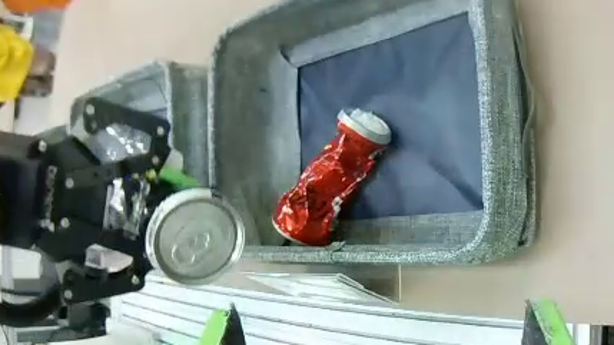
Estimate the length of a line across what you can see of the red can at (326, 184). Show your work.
Physical size: about 12.6 cm
Edges: (293, 240), (368, 113)
Apparent size = sqrt((368 - 293)^2 + (240 - 113)^2) = 147 px
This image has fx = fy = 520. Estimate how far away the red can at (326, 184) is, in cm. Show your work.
Distance from the camera = focal length * physical size / apparent size = 520 * 12.6 / 147 = 44.6 cm
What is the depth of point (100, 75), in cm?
88.5
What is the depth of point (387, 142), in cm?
44.0
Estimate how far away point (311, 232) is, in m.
0.448
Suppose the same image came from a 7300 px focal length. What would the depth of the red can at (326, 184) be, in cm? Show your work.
Distance from the camera = focal length * physical size / apparent size = 7300 * 12.6 / 147 = 625.7 cm
